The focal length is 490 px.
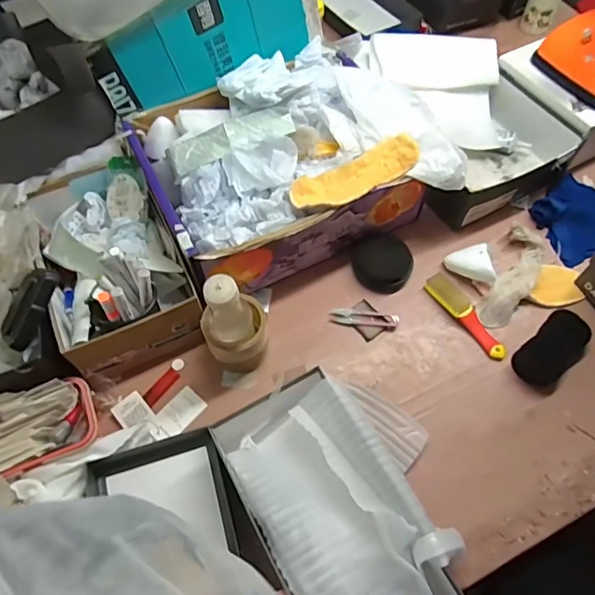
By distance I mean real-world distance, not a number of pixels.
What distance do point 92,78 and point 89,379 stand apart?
41.9 centimetres

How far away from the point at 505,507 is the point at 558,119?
2.110 ft

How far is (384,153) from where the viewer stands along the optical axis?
2.326 ft

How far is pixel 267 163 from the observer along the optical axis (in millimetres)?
693

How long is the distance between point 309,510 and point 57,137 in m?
0.640

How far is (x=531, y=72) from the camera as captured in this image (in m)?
0.860

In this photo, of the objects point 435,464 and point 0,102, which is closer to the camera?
point 435,464

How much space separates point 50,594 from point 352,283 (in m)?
0.586

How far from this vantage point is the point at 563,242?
812 mm

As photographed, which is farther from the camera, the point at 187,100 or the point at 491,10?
the point at 491,10

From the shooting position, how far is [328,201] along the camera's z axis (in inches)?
26.47

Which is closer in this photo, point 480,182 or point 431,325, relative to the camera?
point 431,325

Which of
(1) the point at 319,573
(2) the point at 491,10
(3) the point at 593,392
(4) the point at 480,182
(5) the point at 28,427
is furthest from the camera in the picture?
(2) the point at 491,10

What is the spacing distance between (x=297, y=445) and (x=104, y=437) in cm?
25.5

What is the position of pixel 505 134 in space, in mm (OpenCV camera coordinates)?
(377, -295, 882)

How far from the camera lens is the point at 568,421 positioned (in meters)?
0.669

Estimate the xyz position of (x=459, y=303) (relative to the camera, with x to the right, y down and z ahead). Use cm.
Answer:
(24.8, 0.9, 74.5)

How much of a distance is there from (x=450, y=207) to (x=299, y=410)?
0.427 m

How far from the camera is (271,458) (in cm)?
61.2

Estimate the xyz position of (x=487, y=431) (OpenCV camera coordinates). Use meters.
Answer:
(0.262, 0.185, 0.673)

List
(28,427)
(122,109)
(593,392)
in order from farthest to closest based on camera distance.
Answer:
(122,109) > (593,392) > (28,427)

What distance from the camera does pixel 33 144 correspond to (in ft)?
2.380

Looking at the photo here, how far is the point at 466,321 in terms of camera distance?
743 millimetres
